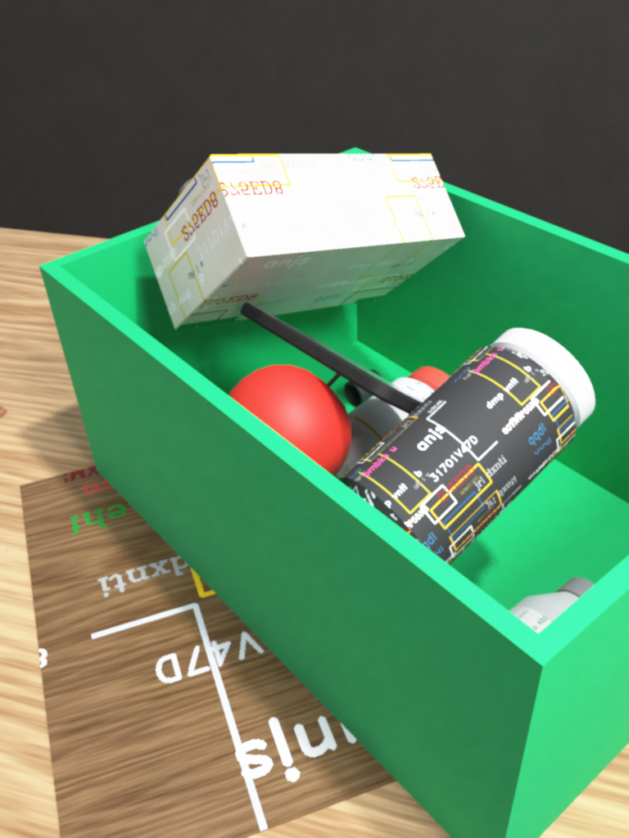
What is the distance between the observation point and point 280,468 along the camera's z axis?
0.368m

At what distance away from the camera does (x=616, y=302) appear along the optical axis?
0.498 metres

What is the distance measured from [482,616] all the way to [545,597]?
0.567 ft

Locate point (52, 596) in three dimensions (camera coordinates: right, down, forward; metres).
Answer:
(-0.165, 0.112, 0.526)

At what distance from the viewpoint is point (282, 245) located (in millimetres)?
454

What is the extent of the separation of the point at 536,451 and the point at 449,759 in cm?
14.2

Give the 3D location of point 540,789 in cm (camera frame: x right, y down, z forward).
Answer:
(9.6, 15.8, 35.6)

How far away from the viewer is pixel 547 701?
30.0cm

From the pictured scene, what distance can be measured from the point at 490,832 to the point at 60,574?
31.0 centimetres

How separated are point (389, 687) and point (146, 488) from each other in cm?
22.7

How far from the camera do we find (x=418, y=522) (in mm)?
365

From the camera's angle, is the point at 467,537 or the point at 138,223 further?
the point at 138,223

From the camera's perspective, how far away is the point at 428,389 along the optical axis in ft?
1.681

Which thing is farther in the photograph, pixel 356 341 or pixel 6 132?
pixel 6 132

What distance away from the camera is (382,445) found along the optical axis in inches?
15.44

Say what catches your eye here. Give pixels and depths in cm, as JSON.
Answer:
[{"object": "phone", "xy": [333, 360], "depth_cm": 43.3}]

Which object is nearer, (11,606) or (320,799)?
(320,799)

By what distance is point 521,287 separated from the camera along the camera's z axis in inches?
21.75
